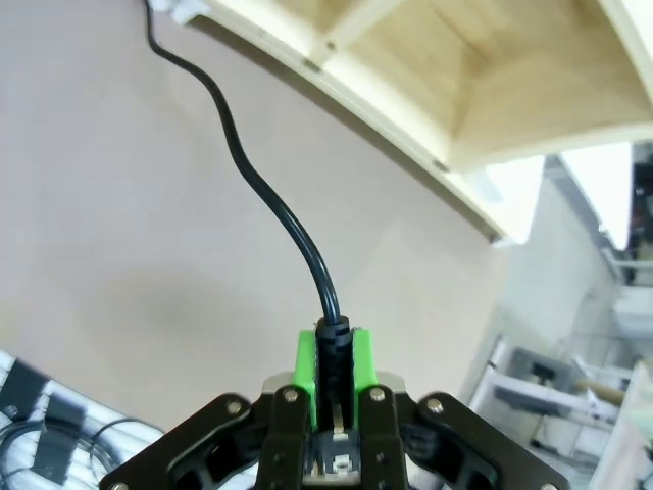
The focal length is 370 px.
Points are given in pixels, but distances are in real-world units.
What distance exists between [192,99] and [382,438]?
14.61 inches

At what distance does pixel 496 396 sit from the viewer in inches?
74.32

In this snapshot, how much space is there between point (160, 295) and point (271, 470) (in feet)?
1.01

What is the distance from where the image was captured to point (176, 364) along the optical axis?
34.7 cm

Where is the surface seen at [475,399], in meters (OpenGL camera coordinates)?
(0.811, -0.797, -1.794)

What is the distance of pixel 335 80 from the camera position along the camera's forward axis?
348 mm

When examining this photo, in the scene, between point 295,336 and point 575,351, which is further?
point 575,351

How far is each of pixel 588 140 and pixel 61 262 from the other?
19.42 inches

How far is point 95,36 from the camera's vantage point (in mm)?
294

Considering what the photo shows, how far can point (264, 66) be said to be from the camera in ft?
1.25

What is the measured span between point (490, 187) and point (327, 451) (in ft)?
1.32

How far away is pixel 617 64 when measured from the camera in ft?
0.74

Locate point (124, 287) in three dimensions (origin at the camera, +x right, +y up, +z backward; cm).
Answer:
(-19.8, -3.4, -32.4)

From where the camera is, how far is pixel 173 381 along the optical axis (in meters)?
0.34

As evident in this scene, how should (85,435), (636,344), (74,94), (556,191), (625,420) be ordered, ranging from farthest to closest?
(636,344) → (556,191) → (625,420) → (85,435) → (74,94)

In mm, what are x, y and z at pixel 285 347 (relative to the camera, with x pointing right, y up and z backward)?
(-46, -105, -399)

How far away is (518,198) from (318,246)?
1.040 ft

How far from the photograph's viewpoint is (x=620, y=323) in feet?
9.15

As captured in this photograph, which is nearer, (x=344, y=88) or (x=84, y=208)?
(x=84, y=208)

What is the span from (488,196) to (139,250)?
0.41 meters

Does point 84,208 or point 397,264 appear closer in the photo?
point 84,208

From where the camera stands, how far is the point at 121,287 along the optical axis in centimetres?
32.3

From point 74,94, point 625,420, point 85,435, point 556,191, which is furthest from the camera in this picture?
point 556,191
